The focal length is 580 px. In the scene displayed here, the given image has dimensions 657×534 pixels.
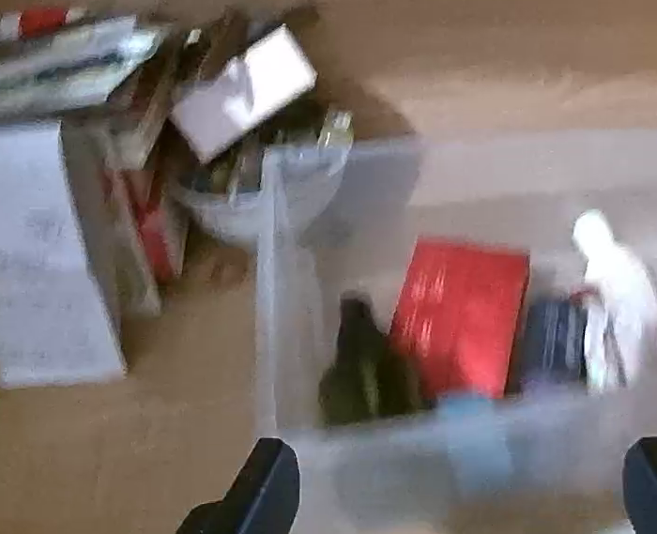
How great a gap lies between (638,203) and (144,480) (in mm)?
296

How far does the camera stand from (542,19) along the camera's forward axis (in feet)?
1.138

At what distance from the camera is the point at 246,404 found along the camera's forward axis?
0.845 ft

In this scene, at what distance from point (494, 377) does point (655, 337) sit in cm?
8.5

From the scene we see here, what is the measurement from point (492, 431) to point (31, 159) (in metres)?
0.195

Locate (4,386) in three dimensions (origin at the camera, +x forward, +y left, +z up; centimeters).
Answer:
(28.2, 18.5, -6.1)

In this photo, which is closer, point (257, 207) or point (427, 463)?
point (427, 463)

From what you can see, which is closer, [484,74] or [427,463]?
[427,463]

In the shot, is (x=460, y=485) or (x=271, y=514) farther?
(x=460, y=485)

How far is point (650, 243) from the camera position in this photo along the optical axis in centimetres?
30.9

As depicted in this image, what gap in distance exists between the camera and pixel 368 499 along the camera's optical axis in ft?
0.550

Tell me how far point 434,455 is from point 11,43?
330mm

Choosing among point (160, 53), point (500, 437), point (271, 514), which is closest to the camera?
point (271, 514)

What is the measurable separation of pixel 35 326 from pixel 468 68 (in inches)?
12.02

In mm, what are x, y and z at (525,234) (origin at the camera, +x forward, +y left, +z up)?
(304, -107, 19)

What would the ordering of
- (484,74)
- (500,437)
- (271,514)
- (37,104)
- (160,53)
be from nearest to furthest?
(271,514) < (500,437) < (37,104) < (160,53) < (484,74)

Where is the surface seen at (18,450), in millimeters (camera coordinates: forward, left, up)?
(248, 159, -85)

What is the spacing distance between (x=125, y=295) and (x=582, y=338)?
0.234 meters

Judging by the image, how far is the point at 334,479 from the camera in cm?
15.5

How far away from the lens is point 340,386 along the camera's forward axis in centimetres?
21.2

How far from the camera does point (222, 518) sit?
9.1 cm

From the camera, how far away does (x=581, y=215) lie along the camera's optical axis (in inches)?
11.75

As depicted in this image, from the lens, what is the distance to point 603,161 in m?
0.277
